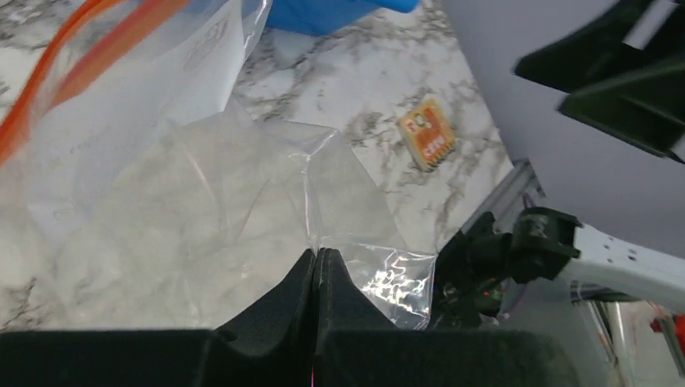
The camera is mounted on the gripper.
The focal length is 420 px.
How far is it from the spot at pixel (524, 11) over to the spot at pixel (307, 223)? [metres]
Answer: ~0.555 metres
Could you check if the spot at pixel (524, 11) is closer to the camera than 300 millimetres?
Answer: no
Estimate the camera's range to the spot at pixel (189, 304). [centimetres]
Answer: ~34.3 centimetres
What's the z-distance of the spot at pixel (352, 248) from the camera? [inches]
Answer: ~18.7 inches
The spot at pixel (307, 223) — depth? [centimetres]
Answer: ~44.3 centimetres
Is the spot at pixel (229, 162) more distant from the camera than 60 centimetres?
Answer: no
